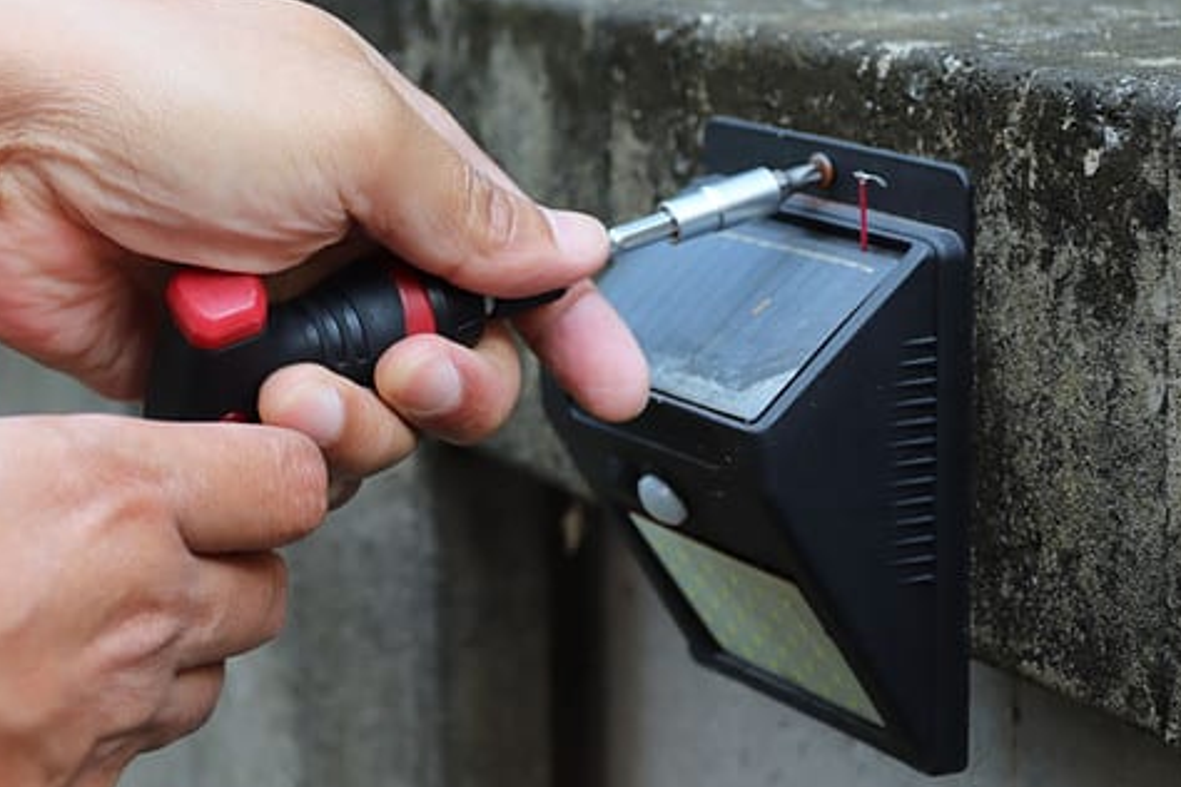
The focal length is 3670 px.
Quick one: depth of the metal screwdriver shaft? Roughly is fine.
~34 inches
Is the screwdriver more than 20 inches from where the picture was taken? (yes/no)
yes
What's the camera's distance to the black plastic housing? Roughly is fine.
~33 inches
